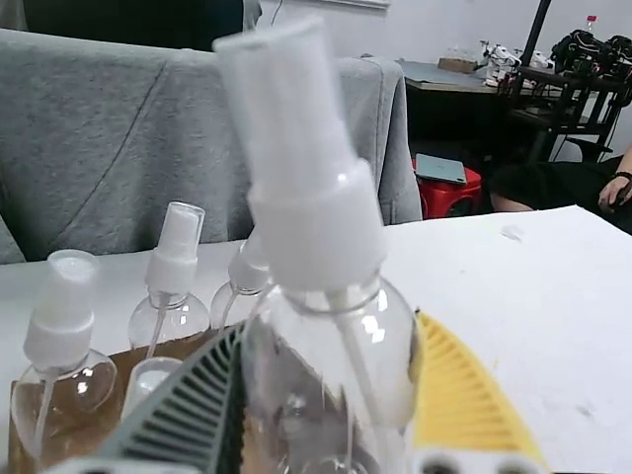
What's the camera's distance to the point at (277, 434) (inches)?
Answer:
4.0 inches.
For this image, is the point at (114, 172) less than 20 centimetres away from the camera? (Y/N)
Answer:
N.
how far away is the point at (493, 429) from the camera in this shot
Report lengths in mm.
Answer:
81 millimetres.
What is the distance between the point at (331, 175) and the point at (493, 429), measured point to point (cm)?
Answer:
5.4 centimetres.
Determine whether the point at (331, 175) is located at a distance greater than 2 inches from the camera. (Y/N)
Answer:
Y.
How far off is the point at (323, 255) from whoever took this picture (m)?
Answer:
0.084 metres.
